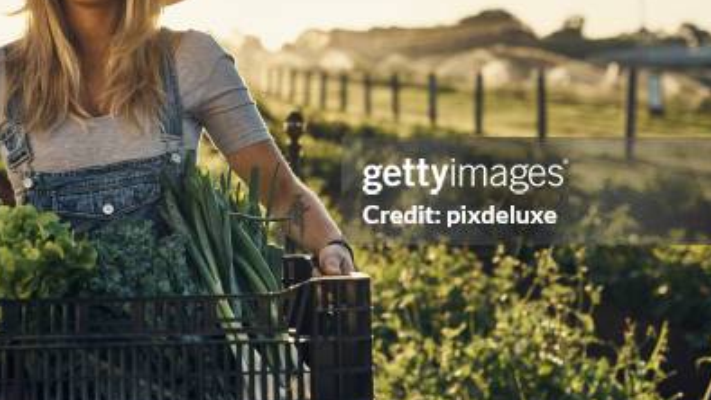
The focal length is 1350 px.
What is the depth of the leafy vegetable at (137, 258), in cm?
235.9
